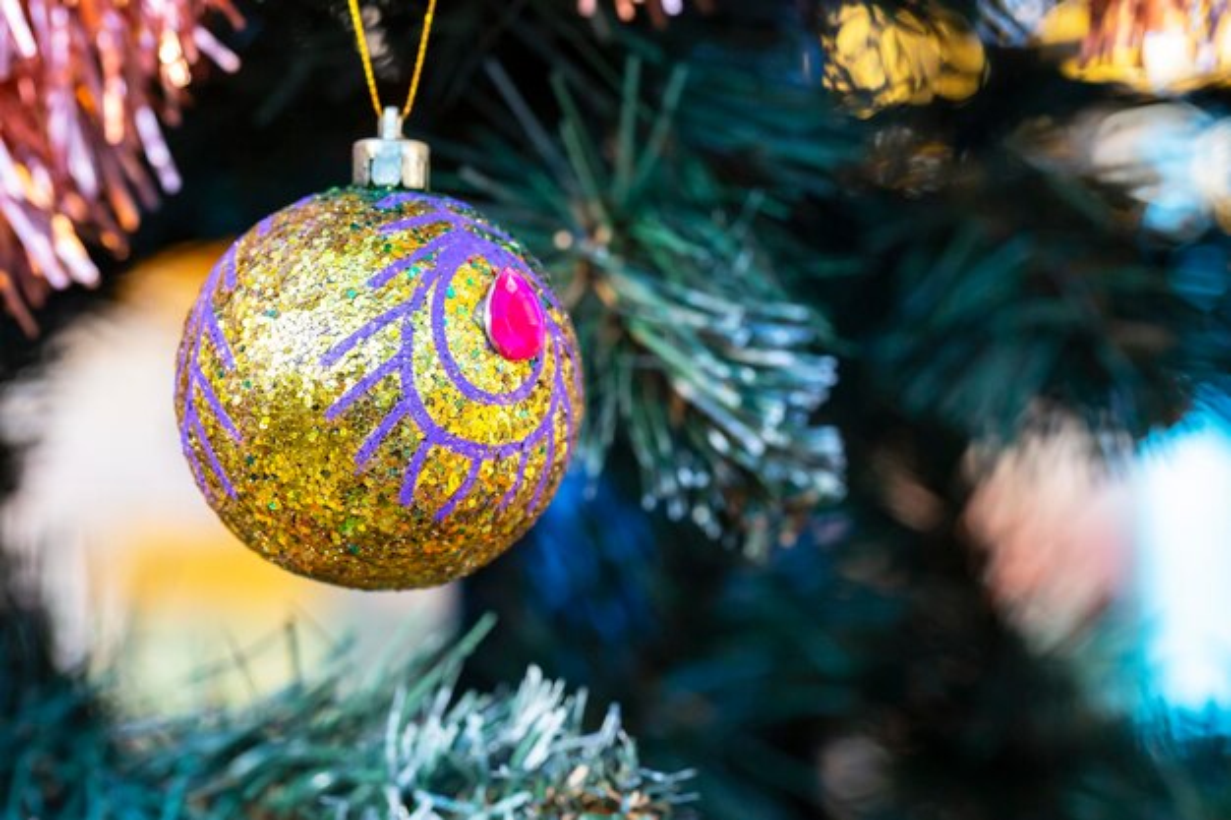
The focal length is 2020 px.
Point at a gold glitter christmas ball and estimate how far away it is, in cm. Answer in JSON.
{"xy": [376, 388], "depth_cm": 29.3}
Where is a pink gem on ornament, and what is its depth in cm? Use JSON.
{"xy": [514, 317], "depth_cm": 30.0}
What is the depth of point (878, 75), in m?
0.410
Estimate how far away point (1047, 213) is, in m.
0.402
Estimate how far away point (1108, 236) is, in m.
0.402
